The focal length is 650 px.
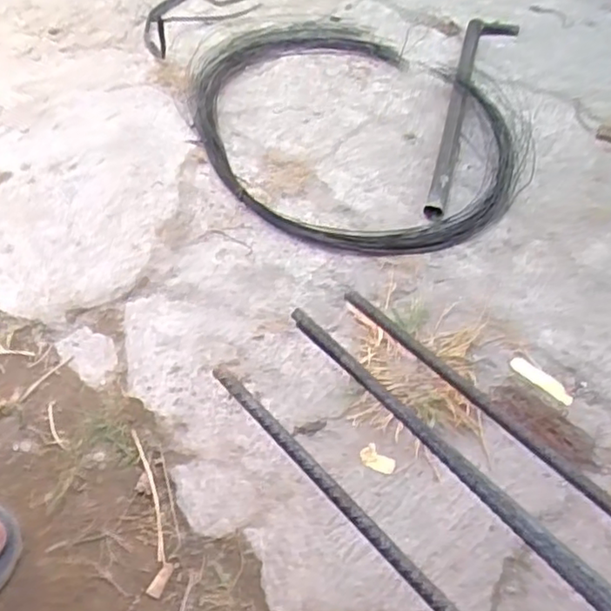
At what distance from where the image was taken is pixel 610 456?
1.813ft

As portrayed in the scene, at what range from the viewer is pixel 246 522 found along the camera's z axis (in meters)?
0.505

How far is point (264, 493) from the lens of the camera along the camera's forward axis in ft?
1.713

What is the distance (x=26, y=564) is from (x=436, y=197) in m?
0.526

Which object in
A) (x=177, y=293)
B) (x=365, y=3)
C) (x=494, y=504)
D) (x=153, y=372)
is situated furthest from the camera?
(x=365, y=3)

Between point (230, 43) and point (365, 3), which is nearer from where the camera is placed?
point (230, 43)

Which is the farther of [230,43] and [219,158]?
[230,43]

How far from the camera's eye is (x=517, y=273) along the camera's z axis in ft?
2.242

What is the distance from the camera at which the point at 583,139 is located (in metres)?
0.843

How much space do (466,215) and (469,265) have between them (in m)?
0.078

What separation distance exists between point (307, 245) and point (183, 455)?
0.268 metres

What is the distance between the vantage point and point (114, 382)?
0.583m

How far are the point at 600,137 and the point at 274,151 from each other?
426 mm

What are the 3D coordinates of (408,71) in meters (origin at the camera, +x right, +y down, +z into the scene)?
(0.146, -0.331, 0.924)

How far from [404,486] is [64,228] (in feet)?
1.386

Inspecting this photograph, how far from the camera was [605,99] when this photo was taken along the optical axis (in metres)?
0.910

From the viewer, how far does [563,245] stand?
0.711m

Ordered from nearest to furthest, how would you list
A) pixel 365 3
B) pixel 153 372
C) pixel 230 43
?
pixel 153 372
pixel 230 43
pixel 365 3

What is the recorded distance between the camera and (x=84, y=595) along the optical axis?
481mm

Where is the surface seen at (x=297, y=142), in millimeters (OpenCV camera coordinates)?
(-10, -202, 808)

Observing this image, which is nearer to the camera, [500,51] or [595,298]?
[595,298]

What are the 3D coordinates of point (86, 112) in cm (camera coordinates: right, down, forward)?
(-26.2, -23.1, 78.2)

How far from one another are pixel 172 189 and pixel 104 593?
41.8cm
